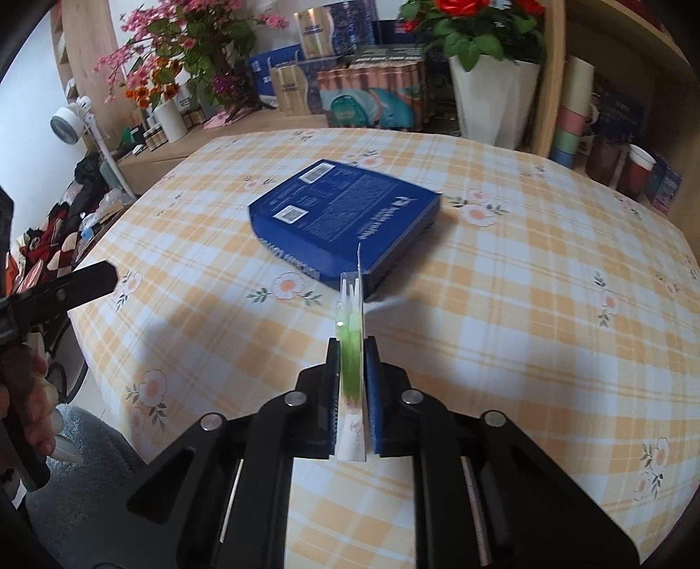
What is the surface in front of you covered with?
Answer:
A checked tablecloth with flowers
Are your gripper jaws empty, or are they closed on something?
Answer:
They are closed on a thin packet.
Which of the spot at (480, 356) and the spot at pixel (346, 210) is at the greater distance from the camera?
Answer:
spot at pixel (346, 210)
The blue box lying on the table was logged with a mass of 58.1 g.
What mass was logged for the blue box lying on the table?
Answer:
58.1 g
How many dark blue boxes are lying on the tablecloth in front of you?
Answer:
There is one dark blue box on the tablecloth.
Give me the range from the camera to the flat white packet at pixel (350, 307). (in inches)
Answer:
5
